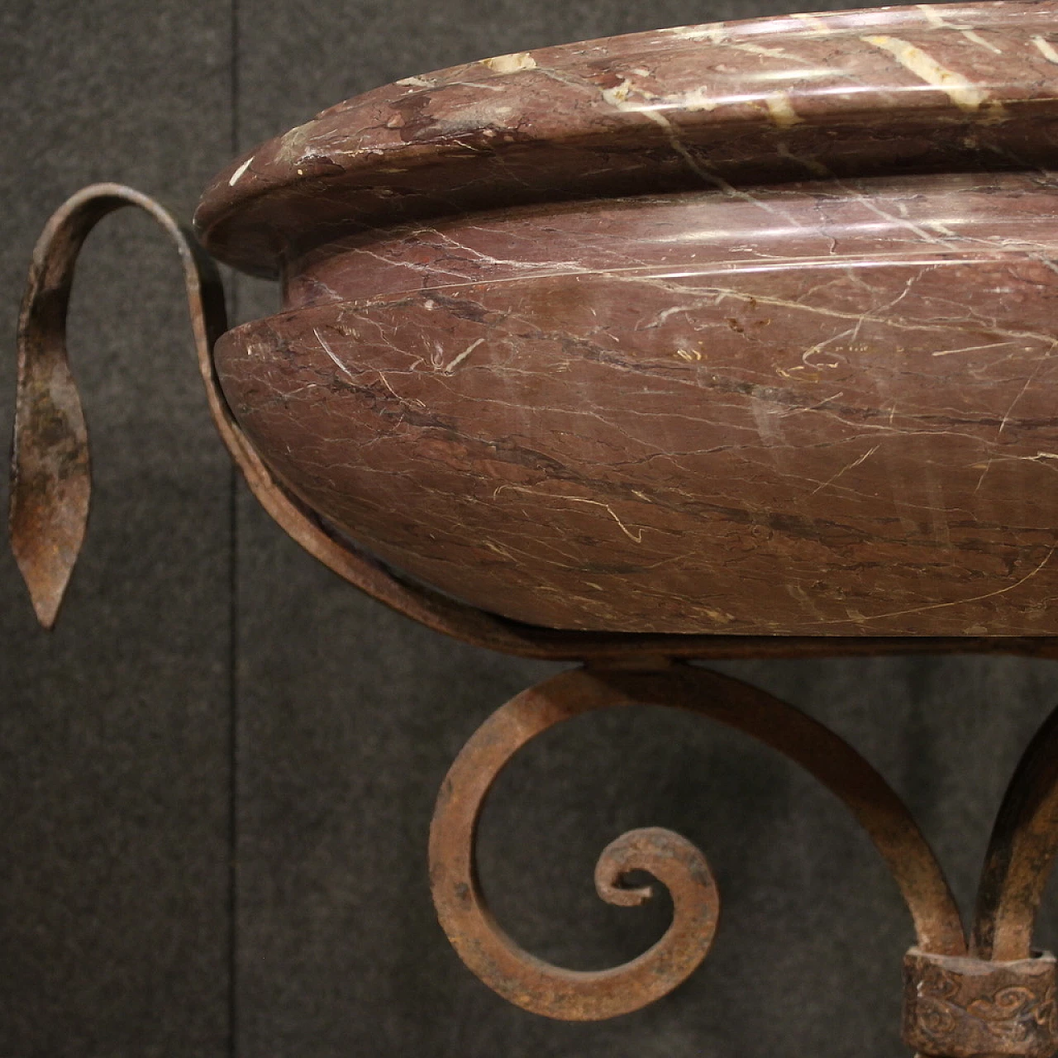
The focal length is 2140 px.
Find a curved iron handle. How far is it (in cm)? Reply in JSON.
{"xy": [68, 445], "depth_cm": 90.7}
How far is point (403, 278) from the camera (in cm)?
74.7
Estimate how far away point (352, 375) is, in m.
0.732
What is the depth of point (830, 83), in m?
0.674
